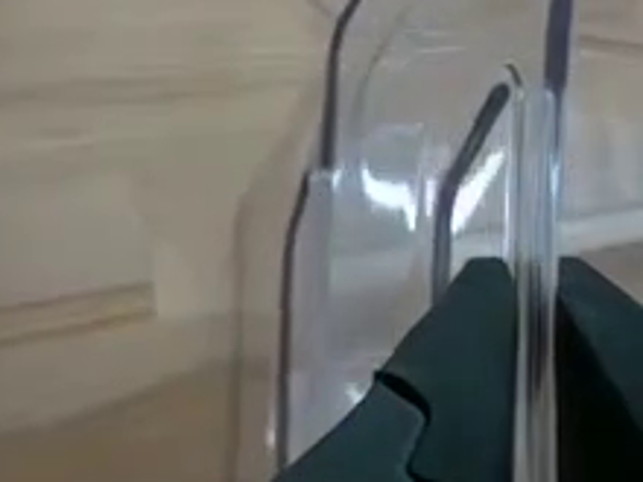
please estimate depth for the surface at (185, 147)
It's 11.4 inches away.
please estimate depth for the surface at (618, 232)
It's 13.2 inches away.
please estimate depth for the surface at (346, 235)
It's 11.8 inches away.
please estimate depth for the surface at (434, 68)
It's 12.7 inches away.
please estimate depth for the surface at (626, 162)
It's 13.4 inches away.
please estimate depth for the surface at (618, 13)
It's 14.0 inches away.
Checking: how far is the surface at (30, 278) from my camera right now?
It's roughly 10.6 inches from the lens.
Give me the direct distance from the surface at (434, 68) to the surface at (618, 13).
They're about 3.5 inches apart.
